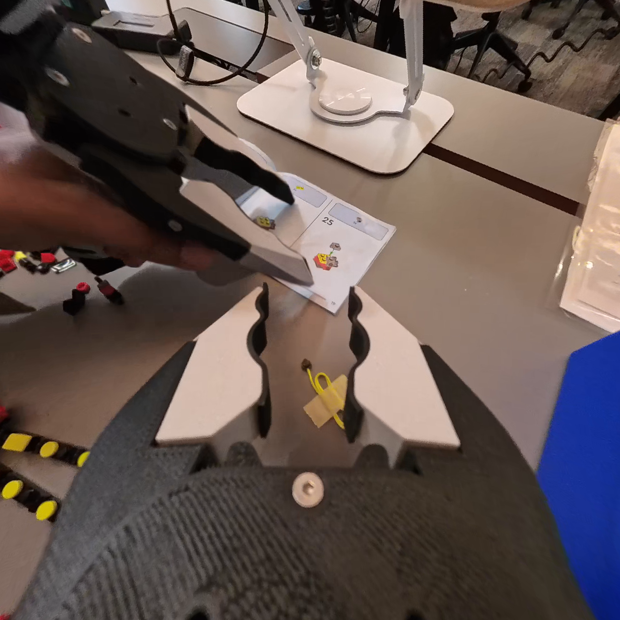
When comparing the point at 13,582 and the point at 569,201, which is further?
the point at 569,201

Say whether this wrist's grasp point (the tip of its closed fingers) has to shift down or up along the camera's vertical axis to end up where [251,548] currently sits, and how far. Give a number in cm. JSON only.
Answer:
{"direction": "down", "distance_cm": 5.4}

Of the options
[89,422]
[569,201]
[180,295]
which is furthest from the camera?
[569,201]

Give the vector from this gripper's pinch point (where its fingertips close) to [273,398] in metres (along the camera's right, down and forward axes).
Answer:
(-0.024, 0.071, 0.015)

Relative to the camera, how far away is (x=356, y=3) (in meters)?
1.821

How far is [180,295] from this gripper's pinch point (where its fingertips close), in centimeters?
11.1

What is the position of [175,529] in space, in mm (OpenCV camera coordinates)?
(-23, 38, 45)

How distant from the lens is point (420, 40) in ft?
0.730

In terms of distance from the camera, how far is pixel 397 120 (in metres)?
0.297

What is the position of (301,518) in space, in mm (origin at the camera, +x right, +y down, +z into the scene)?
(-1, 37, 46)

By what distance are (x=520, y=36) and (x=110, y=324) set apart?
3258mm

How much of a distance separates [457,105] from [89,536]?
17.83 inches

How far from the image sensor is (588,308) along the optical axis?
193 millimetres

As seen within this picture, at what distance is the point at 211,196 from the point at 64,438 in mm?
169

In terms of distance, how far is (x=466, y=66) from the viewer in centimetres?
179.1

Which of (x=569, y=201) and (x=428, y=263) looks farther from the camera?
(x=569, y=201)

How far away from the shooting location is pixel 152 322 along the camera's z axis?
191 millimetres

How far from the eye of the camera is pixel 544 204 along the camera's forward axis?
243mm

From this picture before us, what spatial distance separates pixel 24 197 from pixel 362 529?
0.170 meters

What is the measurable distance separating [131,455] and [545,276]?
0.916 ft

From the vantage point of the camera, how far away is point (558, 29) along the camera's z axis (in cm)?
193.0

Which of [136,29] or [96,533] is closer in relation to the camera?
[96,533]

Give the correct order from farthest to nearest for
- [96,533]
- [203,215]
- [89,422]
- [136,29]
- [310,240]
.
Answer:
1. [136,29]
2. [310,240]
3. [89,422]
4. [203,215]
5. [96,533]

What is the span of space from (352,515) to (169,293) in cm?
20.1

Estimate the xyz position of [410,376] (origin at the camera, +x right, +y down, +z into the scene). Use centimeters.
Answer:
(3.1, 2.0, 7.9)

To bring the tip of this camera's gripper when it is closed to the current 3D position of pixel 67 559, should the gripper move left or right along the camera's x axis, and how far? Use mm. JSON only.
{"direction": "left", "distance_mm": 41}

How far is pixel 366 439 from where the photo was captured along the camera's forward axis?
0.242ft
